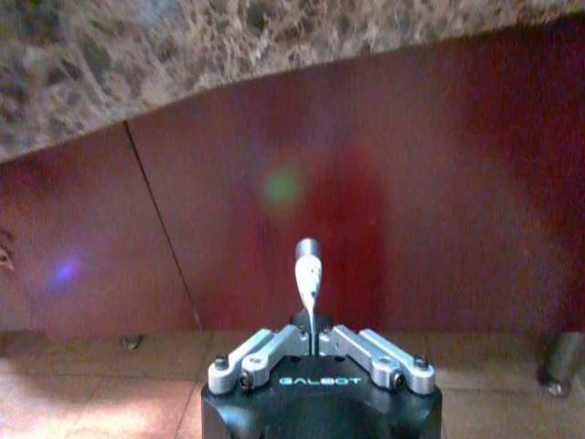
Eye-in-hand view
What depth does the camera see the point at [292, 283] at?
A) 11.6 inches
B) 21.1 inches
B
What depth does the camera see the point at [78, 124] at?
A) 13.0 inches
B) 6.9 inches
A
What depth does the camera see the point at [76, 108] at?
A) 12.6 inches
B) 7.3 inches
A
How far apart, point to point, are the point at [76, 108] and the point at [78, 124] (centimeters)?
1.6 centimeters
